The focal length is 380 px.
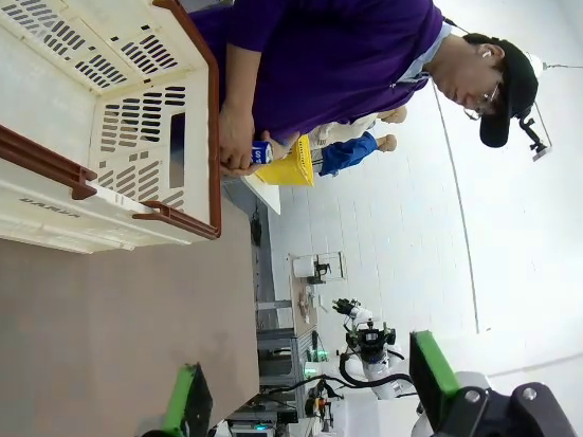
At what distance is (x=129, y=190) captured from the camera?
1.571ft

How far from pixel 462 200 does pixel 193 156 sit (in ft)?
13.924

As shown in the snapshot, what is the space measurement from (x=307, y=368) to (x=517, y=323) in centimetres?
263.7

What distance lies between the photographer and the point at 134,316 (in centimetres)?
57.6

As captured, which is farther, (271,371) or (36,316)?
(271,371)

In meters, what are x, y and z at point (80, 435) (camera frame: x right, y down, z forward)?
(-0.274, 0.278, 0.388)

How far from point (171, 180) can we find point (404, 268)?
405.3 centimetres

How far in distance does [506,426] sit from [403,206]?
14.603ft

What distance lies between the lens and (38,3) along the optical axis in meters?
0.309

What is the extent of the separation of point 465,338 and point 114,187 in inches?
167.02

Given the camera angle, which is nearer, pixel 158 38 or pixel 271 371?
pixel 158 38

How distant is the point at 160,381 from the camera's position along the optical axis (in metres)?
0.613

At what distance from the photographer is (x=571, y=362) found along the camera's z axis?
338.9cm

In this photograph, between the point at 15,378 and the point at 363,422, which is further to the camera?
the point at 363,422

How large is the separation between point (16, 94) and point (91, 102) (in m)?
0.157

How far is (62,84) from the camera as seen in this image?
44.2cm

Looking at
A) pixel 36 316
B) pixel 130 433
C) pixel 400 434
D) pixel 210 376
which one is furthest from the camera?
pixel 400 434

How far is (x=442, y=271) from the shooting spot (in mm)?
4082

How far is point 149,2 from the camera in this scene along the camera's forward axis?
35.6 centimetres

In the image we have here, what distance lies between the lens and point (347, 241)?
4.461 meters

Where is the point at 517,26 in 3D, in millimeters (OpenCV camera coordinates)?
(3026, -2607, 4076)

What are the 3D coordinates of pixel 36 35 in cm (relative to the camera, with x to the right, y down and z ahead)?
(-31.0, -22.8, 35.9)

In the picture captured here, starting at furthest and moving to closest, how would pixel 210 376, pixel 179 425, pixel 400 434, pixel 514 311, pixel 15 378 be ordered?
pixel 514 311 → pixel 400 434 → pixel 210 376 → pixel 15 378 → pixel 179 425
